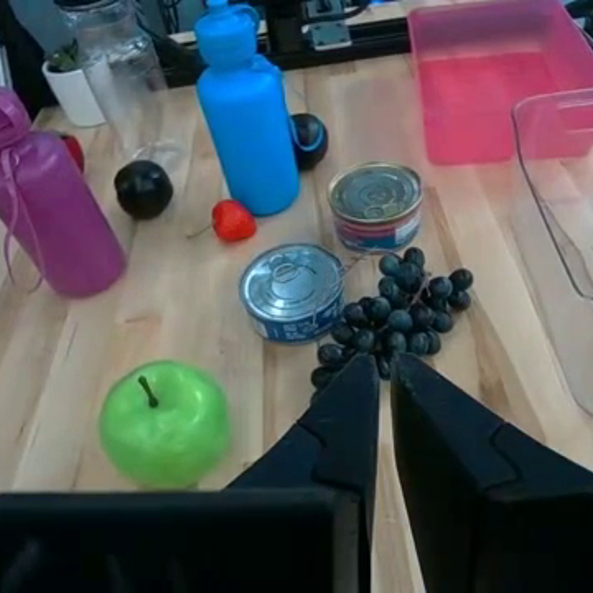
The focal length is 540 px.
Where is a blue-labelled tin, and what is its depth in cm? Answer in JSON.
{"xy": [290, 285], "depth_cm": 43.0}
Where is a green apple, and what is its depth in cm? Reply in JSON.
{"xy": [163, 419], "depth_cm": 32.1}
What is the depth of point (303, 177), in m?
0.576
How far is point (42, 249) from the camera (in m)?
0.439
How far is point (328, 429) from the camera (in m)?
0.073
